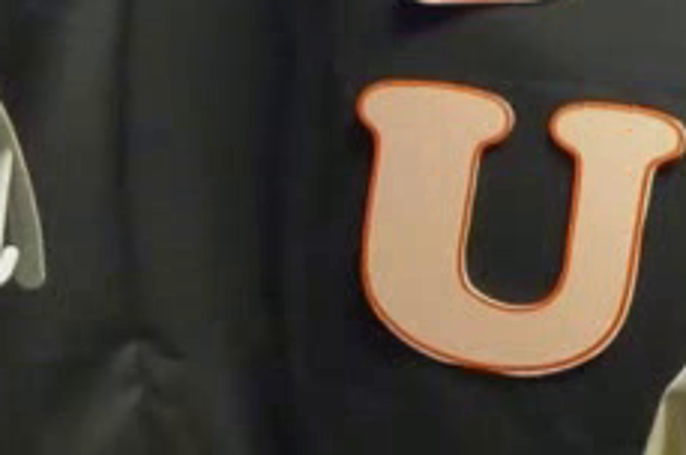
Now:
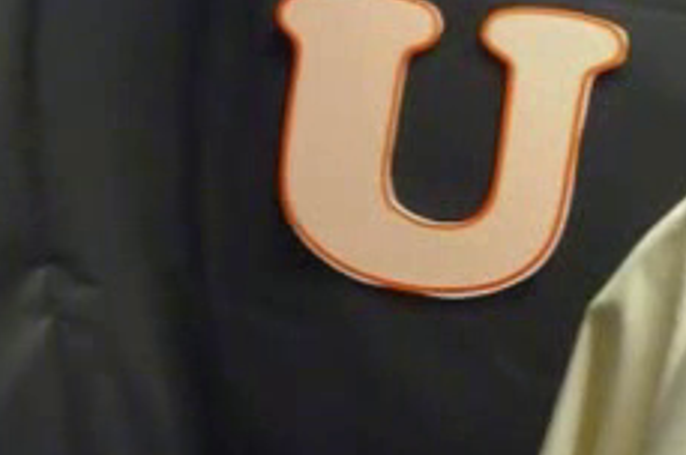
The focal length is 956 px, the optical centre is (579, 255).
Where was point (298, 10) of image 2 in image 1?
[376, 104]
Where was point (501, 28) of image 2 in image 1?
[568, 123]
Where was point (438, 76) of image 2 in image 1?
[510, 168]
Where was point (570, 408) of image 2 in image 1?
out of view
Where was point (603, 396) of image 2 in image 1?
out of view
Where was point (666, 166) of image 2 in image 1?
out of view
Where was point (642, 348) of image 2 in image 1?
out of view
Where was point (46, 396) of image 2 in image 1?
out of view
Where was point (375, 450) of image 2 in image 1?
out of view
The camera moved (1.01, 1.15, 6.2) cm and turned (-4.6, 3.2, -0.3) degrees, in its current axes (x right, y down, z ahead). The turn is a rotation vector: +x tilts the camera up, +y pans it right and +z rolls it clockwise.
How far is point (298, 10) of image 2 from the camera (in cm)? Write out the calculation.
Match in image 1: (376, 104)
Lens distortion: too large to triangulate
Depth ≈ 84.4 cm
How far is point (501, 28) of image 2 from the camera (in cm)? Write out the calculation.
Match in image 1: (568, 123)
Lens distortion: too large to triangulate
Depth ≈ 83.8 cm
